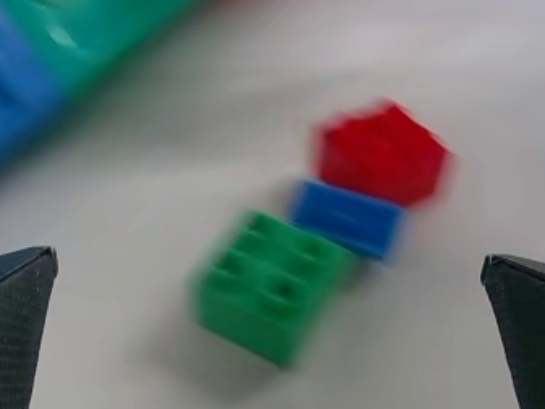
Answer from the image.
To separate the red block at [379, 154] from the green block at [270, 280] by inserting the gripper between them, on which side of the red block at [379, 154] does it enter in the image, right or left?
Left

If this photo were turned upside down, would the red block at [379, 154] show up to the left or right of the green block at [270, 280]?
Left

